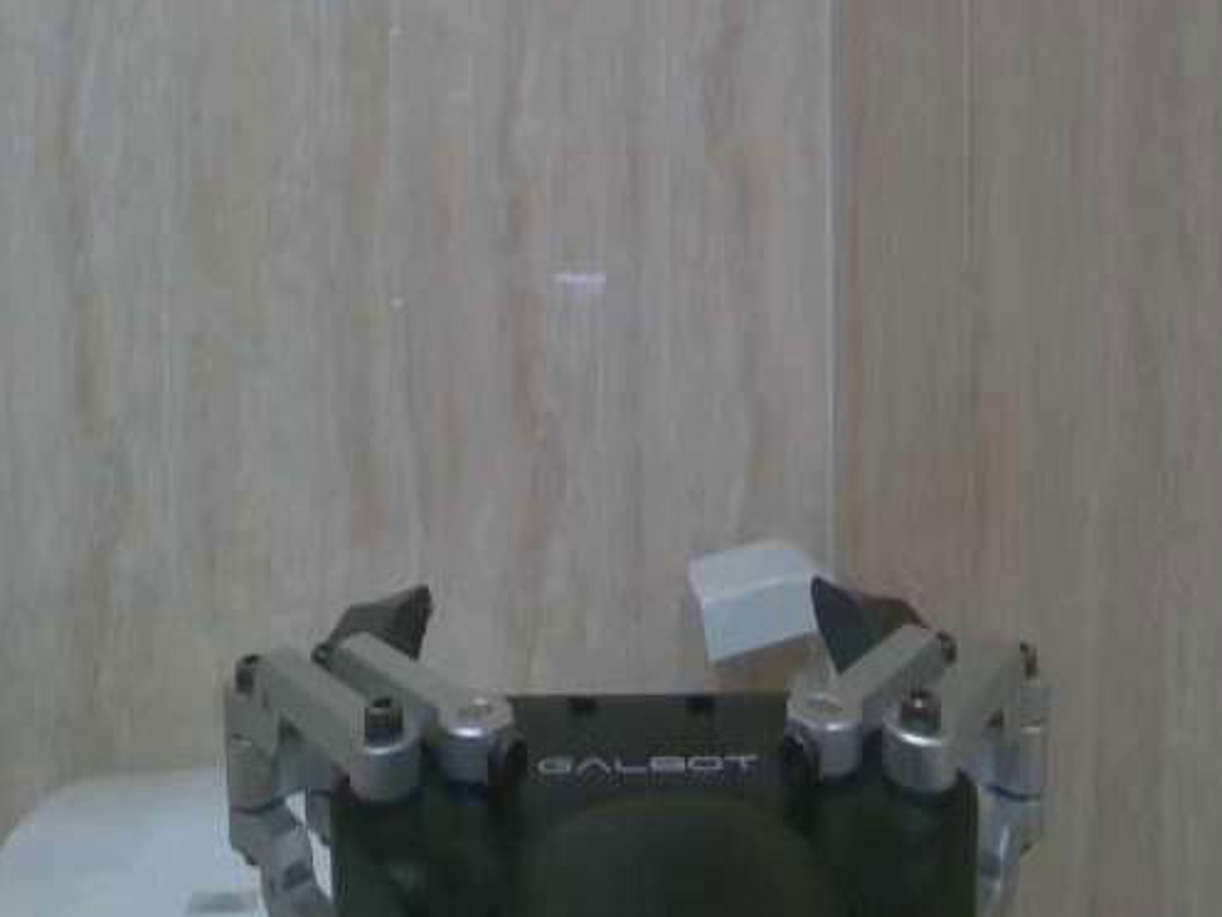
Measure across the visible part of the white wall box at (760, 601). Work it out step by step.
Real size ≈ 8.3 cm
Endpoints: (748, 546), (771, 646)
Size in pixels = √((771 − 748)² + (646 − 546)²) = 103 px
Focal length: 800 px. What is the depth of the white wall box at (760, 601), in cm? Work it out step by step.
Distance = focal length × real size / size in pixels = 800 × 8.3 / 103 = 64.5 cm
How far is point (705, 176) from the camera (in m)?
0.761
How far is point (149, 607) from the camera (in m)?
0.738
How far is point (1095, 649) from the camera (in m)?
0.404
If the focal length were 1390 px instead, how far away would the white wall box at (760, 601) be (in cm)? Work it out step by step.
Distance = focal length × real size / size in pixels = 1390 × 8.3 / 103 = 112.0 cm
